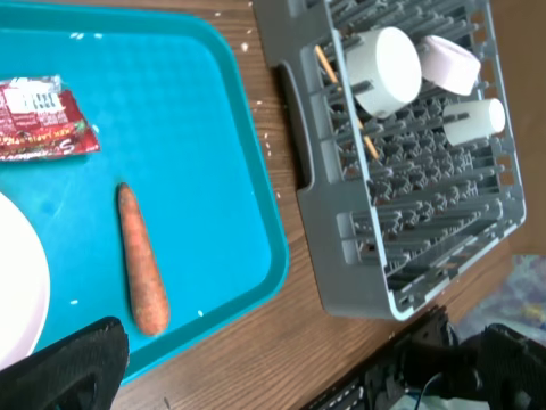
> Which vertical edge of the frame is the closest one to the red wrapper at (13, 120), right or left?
left
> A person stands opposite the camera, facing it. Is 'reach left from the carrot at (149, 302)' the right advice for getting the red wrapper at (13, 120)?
no
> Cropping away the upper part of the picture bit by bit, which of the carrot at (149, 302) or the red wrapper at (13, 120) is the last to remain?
the carrot
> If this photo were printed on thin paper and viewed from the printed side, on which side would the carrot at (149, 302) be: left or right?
left
